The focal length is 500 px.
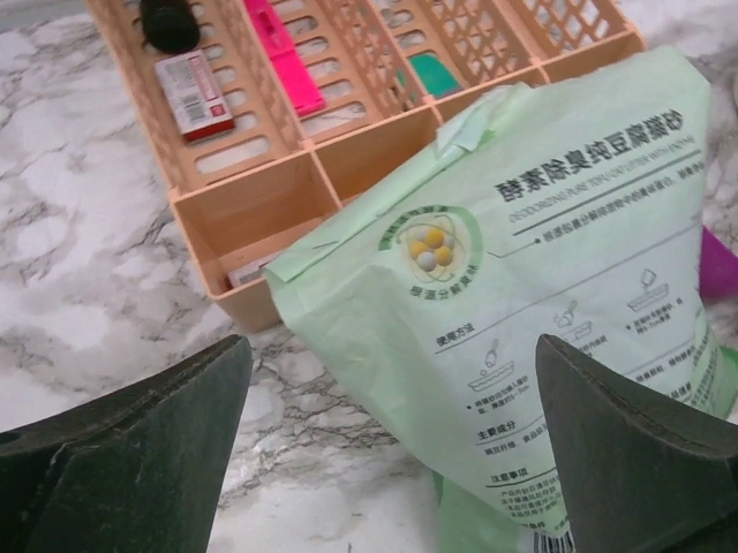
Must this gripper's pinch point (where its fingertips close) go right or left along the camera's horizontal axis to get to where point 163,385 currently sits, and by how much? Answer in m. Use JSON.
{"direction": "left", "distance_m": 0.049}

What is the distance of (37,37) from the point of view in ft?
1.39

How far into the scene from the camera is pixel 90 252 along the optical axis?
36.7 cm

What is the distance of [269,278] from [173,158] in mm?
176

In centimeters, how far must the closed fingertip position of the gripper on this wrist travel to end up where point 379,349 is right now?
8.6

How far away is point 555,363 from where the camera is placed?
0.414ft

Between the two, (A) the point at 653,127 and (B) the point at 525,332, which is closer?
(B) the point at 525,332

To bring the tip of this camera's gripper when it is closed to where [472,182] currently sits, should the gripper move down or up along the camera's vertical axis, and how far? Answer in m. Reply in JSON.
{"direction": "up", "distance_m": 0.066}

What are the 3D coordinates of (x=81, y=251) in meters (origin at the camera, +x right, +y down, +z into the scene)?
(-0.200, -0.017, 0.367)

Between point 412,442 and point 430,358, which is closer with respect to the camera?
point 430,358

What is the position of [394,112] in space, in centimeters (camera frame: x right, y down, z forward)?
(2.0, -12.4, 37.9)

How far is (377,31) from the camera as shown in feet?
1.09

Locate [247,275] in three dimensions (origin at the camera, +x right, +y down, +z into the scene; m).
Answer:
(-0.081, 0.000, 0.344)

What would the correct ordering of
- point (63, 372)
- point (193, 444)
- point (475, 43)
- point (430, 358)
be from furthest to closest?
point (475, 43) → point (63, 372) → point (430, 358) → point (193, 444)

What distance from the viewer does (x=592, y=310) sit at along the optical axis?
0.756 feet

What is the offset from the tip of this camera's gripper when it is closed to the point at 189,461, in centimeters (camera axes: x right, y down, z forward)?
(-4.6, 1.9, -3.8)

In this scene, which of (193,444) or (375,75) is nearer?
(193,444)

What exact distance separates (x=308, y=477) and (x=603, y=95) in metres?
0.29

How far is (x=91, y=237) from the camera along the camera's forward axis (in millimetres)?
371

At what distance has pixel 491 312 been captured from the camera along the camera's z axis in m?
0.23

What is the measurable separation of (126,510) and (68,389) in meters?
0.29

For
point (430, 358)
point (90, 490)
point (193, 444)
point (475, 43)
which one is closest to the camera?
point (90, 490)

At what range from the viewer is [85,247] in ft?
1.21

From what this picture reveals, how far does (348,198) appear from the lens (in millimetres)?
357

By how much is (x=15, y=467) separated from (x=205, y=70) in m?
0.38

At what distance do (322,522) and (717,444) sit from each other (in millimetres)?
291

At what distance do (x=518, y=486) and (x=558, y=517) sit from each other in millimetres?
27
